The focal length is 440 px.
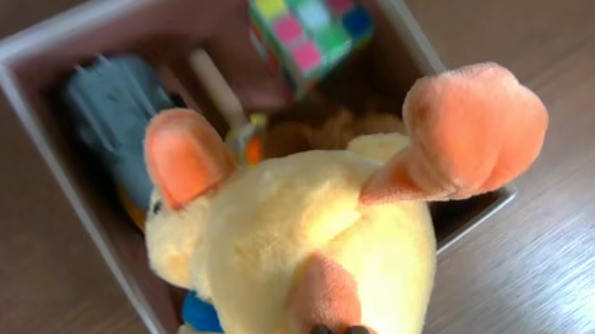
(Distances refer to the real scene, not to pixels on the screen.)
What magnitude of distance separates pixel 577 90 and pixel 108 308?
395mm

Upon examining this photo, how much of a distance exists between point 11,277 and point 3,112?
0.11 meters

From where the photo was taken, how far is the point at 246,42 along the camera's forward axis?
329mm

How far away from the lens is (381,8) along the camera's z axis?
10.29 inches

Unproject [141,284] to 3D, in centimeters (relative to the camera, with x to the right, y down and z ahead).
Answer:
(-7.6, 5.8, 22.3)

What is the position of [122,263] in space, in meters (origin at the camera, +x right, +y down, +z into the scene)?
(-0.083, 0.047, 0.219)

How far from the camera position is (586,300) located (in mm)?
319

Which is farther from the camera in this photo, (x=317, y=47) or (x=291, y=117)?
(x=291, y=117)

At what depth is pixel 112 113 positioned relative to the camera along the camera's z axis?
244 millimetres

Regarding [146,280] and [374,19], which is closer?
[146,280]

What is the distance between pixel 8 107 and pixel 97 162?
107 millimetres

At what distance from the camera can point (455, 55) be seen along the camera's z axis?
0.35m

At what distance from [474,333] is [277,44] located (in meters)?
0.24

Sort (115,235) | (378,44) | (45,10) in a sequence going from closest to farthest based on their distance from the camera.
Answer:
(115,235) → (378,44) → (45,10)

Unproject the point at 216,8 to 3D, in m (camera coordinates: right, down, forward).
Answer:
(-0.049, -0.097, 0.285)

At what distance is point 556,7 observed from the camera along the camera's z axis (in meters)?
0.36

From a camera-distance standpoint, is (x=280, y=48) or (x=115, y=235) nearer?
(x=115, y=235)

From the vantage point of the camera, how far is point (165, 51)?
30.0 cm

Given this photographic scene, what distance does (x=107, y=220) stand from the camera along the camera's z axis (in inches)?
9.31

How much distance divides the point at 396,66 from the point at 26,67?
201 millimetres

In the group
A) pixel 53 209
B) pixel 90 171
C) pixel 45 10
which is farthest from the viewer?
pixel 45 10

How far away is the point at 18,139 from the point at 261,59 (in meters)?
0.17

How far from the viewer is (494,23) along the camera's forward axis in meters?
0.35
